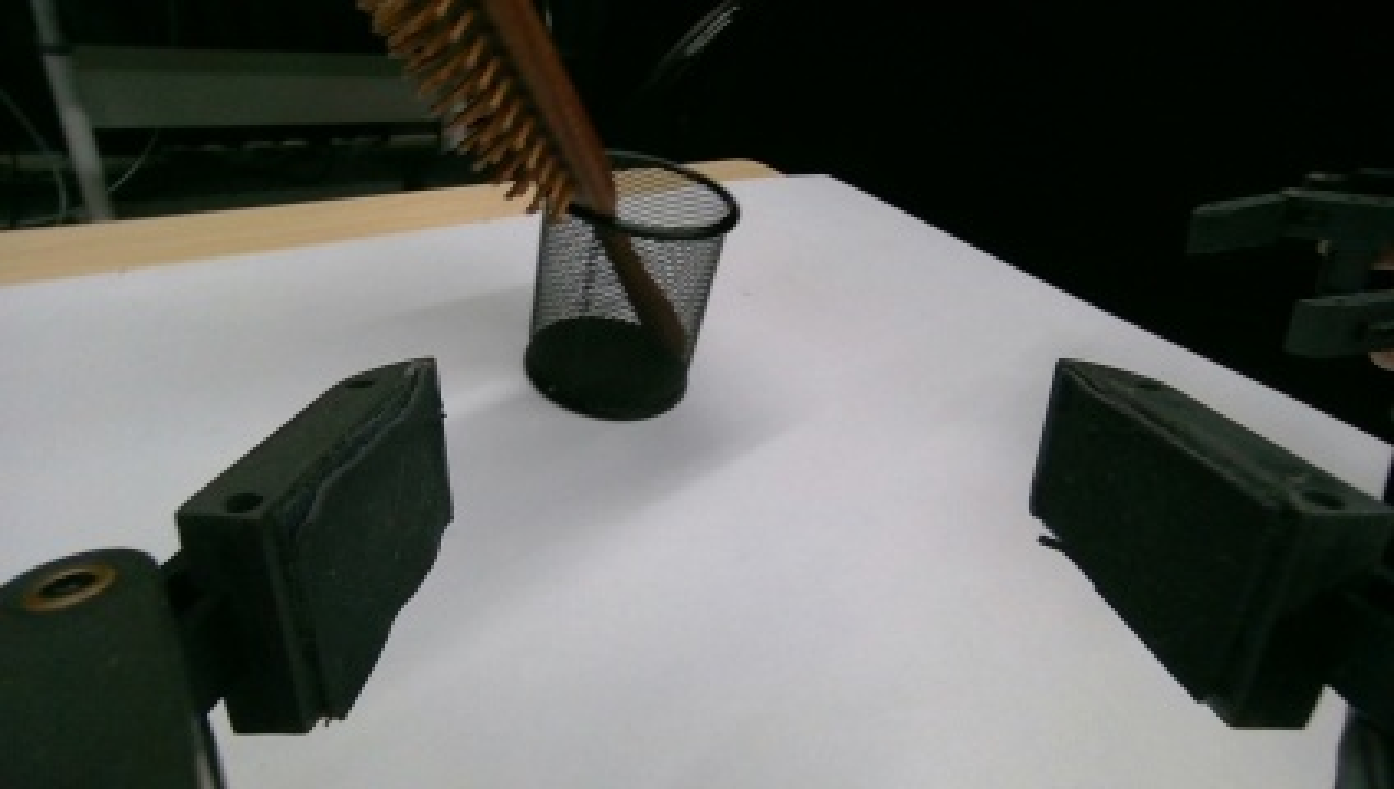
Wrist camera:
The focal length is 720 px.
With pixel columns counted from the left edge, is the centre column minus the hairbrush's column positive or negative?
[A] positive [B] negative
A
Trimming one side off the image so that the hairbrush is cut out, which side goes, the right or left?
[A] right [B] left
B
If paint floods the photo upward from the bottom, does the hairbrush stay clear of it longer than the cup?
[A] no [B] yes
B
